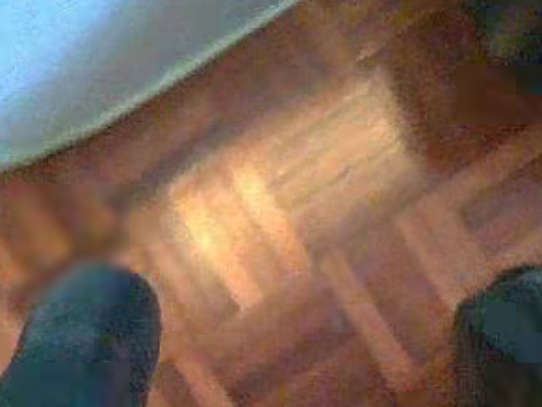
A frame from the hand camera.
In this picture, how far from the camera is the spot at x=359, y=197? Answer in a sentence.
The camera is 0.658 metres from the spot at x=359, y=197.
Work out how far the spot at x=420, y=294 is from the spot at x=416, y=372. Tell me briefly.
roughly 0.069 metres
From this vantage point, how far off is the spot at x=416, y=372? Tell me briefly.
Somewhere near 0.644 metres.
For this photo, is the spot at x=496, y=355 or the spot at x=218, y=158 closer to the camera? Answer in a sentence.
That's the spot at x=496, y=355.
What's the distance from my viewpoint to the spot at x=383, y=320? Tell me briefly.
About 0.653 metres from the camera.
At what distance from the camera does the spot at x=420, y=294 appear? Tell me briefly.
About 0.650 metres from the camera.
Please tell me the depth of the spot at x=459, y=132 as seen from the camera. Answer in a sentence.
I'd estimate 0.640 metres.
